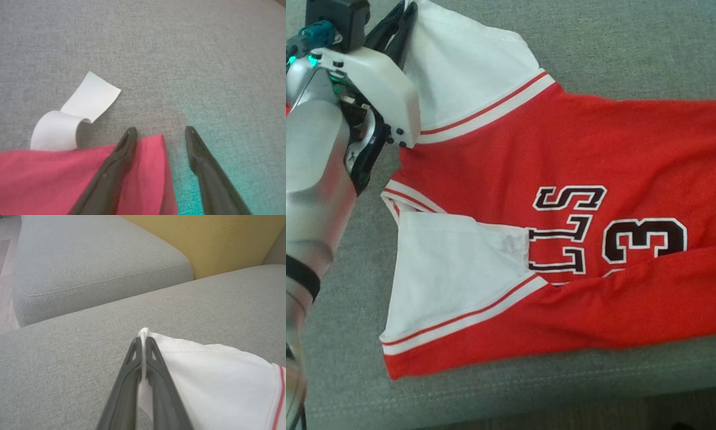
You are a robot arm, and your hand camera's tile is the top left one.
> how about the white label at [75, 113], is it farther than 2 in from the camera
Yep
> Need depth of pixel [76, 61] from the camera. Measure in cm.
Approximately 11.8 cm
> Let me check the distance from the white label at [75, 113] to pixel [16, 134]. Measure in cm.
Approximately 3.5 cm
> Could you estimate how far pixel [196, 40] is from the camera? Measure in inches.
Approximately 5.7 in
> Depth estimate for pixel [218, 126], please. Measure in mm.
Approximately 107 mm
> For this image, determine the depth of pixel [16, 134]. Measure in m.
Approximately 0.092 m
